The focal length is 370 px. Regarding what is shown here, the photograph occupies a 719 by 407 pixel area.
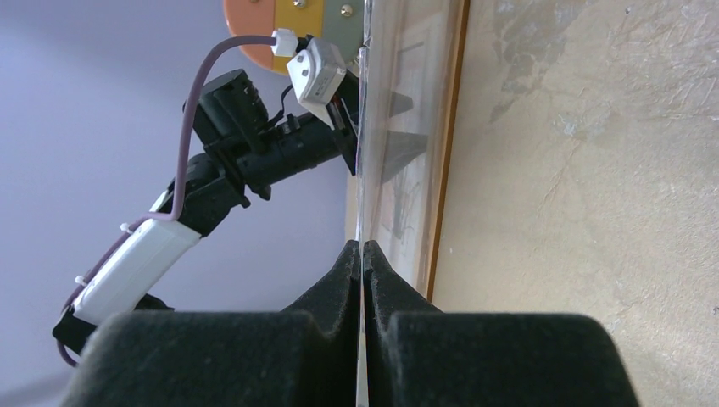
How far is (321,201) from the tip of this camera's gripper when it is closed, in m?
0.726

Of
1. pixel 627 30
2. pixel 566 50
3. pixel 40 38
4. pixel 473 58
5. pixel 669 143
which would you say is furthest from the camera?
pixel 40 38

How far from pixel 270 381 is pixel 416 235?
0.438m

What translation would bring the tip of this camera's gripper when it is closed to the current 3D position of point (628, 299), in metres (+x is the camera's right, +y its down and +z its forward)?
(0.149, 0.035, 0.055)

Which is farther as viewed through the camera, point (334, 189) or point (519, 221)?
point (334, 189)

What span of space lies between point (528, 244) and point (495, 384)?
0.275 metres

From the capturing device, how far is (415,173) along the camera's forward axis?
44.9 centimetres

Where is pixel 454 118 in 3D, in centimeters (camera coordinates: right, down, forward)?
(9.2, -9.6, 38.5)

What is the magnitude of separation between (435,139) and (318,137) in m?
0.129

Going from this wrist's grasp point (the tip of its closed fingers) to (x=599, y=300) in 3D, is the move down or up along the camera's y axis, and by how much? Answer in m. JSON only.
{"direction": "down", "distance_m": 0.040}

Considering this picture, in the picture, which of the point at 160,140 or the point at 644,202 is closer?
the point at 644,202

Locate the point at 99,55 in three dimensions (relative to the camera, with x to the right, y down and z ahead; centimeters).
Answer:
(-51.0, -29.5, 69.5)

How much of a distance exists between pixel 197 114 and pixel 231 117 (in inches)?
1.30

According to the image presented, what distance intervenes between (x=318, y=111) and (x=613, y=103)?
0.744ft

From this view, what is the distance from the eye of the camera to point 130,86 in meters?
0.719

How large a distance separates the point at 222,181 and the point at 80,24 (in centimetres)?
58.6

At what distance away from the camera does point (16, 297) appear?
0.744 m

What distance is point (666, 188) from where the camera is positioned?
0.610 feet

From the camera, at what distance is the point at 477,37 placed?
0.346 meters

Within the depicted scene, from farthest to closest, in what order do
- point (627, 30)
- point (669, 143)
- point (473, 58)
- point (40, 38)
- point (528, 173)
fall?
1. point (40, 38)
2. point (473, 58)
3. point (528, 173)
4. point (627, 30)
5. point (669, 143)

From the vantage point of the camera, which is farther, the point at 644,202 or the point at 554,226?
the point at 554,226

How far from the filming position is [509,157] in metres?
0.303

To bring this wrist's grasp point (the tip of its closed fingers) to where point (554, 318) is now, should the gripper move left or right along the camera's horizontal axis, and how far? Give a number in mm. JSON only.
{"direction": "right", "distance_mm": 19}

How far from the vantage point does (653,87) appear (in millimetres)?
192

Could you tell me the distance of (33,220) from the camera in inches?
28.46

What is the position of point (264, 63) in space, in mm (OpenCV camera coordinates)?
(-171, -247, 618)

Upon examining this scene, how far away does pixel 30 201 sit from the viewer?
715 mm
